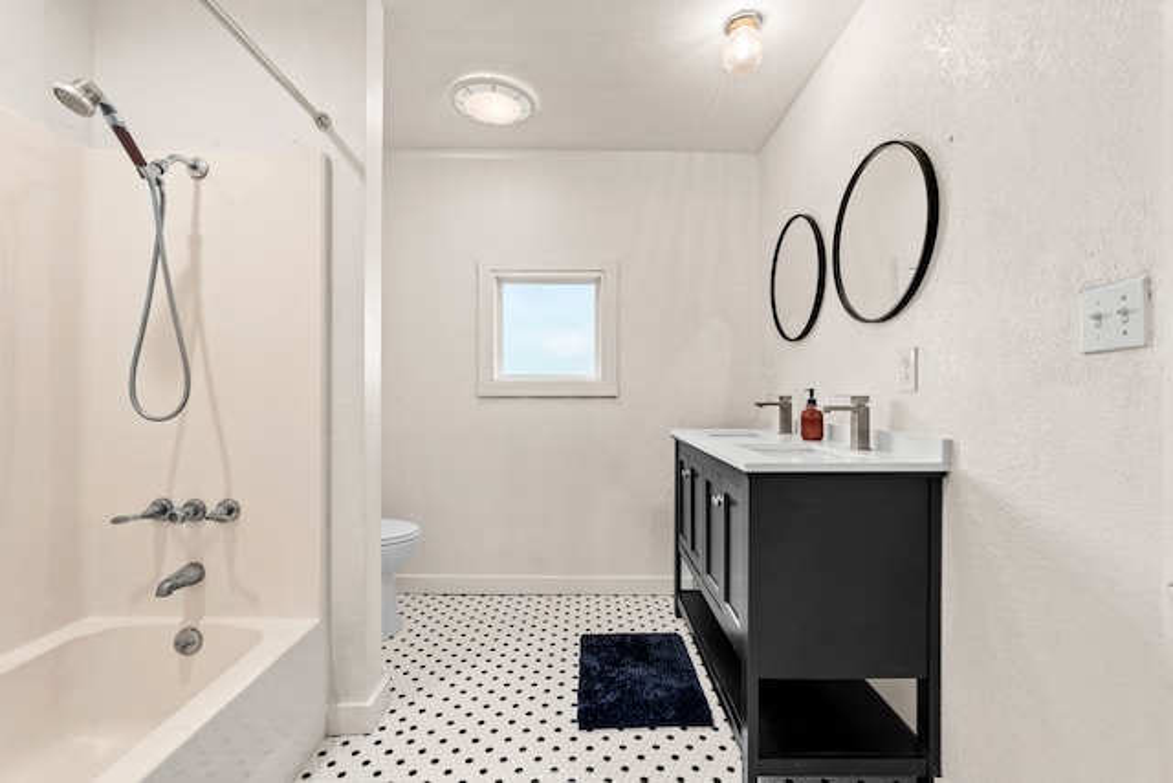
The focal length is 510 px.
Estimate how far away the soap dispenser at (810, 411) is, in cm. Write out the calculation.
Endpoints: (812, 388), (812, 441)
Real span ≈ 19.6 cm
Apparent span = 441 - 388 = 53 px
Depth = focal length · real span / apparent span = 510 · 19.6 / 53 = 188.6 cm
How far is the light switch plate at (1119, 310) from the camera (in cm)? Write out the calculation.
Endpoints: (1115, 281), (1115, 351)
Real span ≈ 11.8 cm
Apparent span = 351 - 281 = 70 px
Depth = focal length · real span / apparent span = 510 · 11.8 / 70 = 86.0 cm
